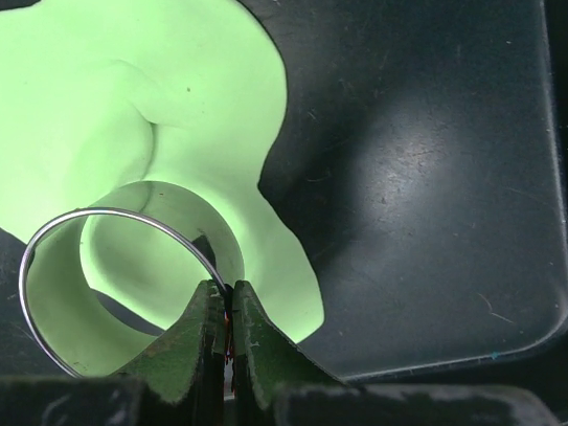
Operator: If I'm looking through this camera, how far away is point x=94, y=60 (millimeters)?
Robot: roughly 152 mm
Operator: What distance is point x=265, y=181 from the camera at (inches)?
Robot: roughly 6.5 in
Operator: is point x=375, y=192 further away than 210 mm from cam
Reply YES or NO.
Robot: NO
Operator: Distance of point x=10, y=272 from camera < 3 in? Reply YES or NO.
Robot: NO
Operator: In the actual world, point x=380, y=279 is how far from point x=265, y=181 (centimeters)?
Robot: roughly 5.8 cm
